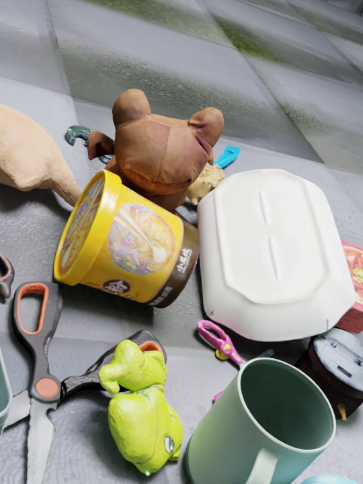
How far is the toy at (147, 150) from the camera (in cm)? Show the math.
Edge pixels: (119, 95), (212, 163)
Actual size ≈ 12.9 cm
Size in the image = √((212 − 119)² + (163 − 95)²) = 115 px
Focal length ≈ 620 px
Distance from the camera = focal length × actual size ÷ size in the image = 620 × 12.9 ÷ 115 = 69.5 cm
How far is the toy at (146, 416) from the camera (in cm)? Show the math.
Edge pixels: (123, 340), (157, 471)
Actual size ≈ 10.9 cm
Size in the image = √((157 − 123)² + (471 − 340)²) = 135 px
Distance from the camera = focal length × actual size ÷ size in the image = 620 × 10.9 ÷ 135 = 50.1 cm
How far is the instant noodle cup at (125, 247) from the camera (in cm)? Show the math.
Edge pixels: (68, 218), (189, 278)
Actual size ≈ 13.6 cm
Size in the image = √((189 − 68)² + (278 − 218)²) = 135 px
Distance from the camera = focal length × actual size ÷ size in the image = 620 × 13.6 ÷ 135 = 62.5 cm
